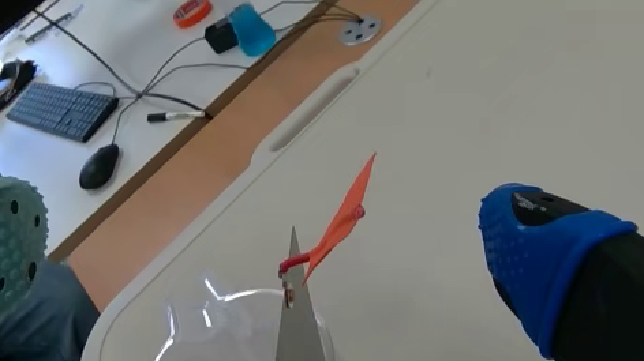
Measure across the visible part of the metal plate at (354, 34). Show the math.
Physical size ≈ 7.2 cm
Opposite edges: (340, 39), (381, 22)
Size in pixels = √((381 - 340)² + (39 - 22)²) = 44 px
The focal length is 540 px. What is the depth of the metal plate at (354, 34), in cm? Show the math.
Depth = focal length × physical size / size in pixels = 540 × 7.2 / 44 = 88.4 cm
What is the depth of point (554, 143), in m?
0.33
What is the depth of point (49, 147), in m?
1.09
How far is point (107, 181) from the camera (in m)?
0.92
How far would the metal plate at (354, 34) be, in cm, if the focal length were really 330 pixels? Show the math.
Depth = focal length × physical size / size in pixels = 330 × 7.2 / 44 = 54.0 cm
